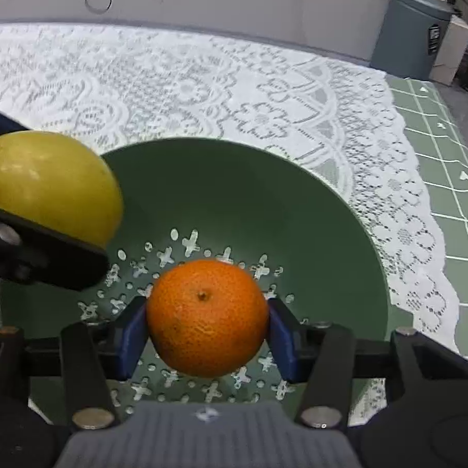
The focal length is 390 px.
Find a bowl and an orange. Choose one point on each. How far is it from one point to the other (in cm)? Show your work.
Bowl: at (266, 187), depth ≈ 25.1 cm
Orange: at (207, 317), depth ≈ 11.8 cm
Gap across the image ≈ 6.3 cm
Depth gap = 25.1 - 11.8 = 13.3 cm
Total distance = sqrt(gap across the image^2 + depth gap^2) = sqrt(6.3^2 + 13.3^2) = 14.7 cm
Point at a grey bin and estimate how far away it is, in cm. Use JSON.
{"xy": [417, 26], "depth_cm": 110.7}
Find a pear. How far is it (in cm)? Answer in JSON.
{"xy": [41, 187], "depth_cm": 12.1}
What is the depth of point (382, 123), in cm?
42.8
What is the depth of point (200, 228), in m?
0.284
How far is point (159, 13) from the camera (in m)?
1.479
